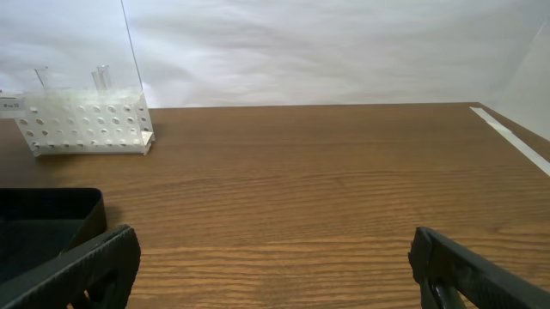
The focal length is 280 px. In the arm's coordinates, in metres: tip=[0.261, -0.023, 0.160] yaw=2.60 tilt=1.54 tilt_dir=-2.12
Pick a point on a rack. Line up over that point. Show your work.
Rack: pixel (86, 127)
Where the gripper would land: below the image
Error right in the image: about -0.293 m
Error up in the image: about 0.321 m
Image right, in the arm's axes = (cos(yaw), sin(yaw)) = (cos(2.60), sin(2.60)) = (-0.857, 0.516)
Image up, in the arm's axes = (-sin(yaw), cos(yaw)) = (-0.516, -0.857)
Move = error right * image right + error up * image up = -0.293 * (-0.857, 0.516) + 0.321 * (-0.516, -0.857) = (0.085, -0.426) m
Goal = tip + move = (0.261, -0.023) + (0.085, -0.426) = (0.346, -0.449) m
Length of the move = sqrt(0.085^2 + (-0.426)^2) = 0.434 m
Already lined up (within 0.02 m)? 0.434 >= 0.02, so no
